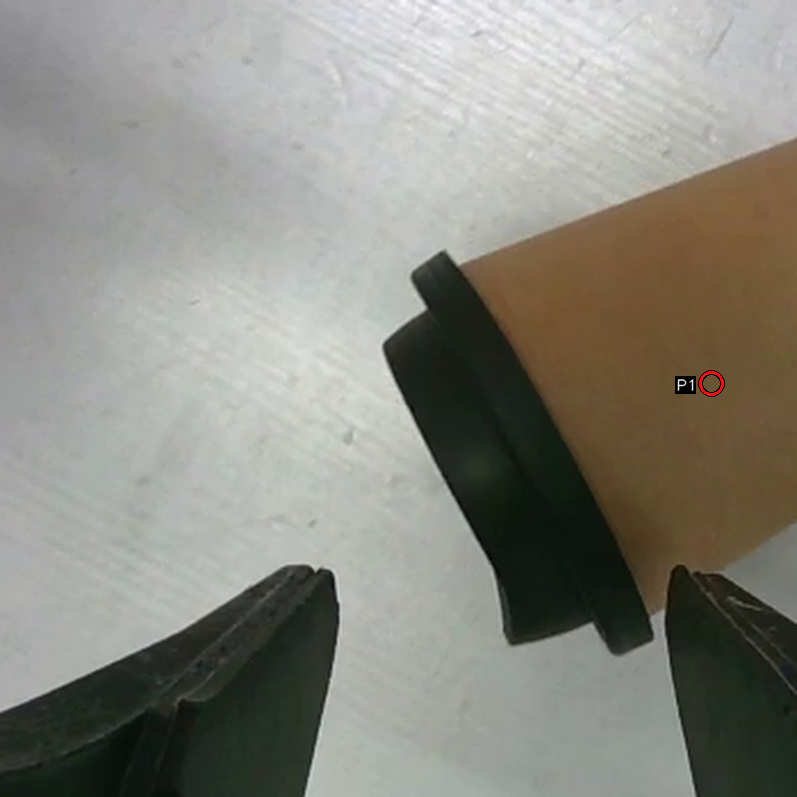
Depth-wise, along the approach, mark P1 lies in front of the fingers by twenty-two millimetres.
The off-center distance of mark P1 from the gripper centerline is thirty-eight millimetres right.
